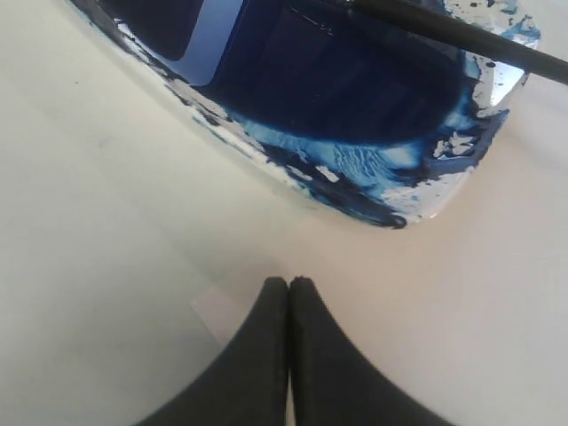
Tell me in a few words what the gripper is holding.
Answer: Nothing that can be seen
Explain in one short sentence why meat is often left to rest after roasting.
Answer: Resting helps the meat keep more of its juices when it is cut.
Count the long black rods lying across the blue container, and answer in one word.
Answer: One
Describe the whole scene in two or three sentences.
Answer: A dark blue container with a white-splotched rim sits on a pale surface, partly out of view at the top. A dark rod lies across it at the upper right. Dark, pointed gripper fingers reach in from the bottom edge.
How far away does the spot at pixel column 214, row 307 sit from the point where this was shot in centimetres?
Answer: 12.4 centimeters
